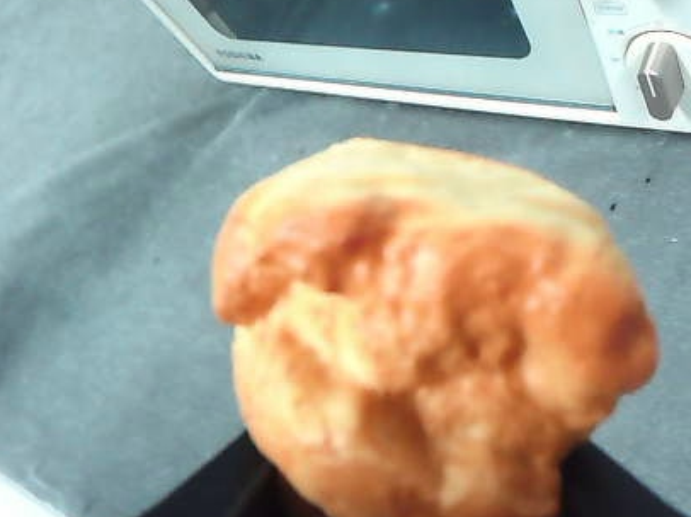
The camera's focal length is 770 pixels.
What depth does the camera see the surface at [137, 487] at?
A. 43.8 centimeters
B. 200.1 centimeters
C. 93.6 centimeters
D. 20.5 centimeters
A
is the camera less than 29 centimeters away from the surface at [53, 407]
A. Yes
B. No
B
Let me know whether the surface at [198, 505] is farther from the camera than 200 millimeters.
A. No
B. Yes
A
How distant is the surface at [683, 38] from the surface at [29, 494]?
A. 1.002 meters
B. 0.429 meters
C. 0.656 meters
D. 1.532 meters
B
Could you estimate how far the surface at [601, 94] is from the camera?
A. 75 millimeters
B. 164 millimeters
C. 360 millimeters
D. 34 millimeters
C
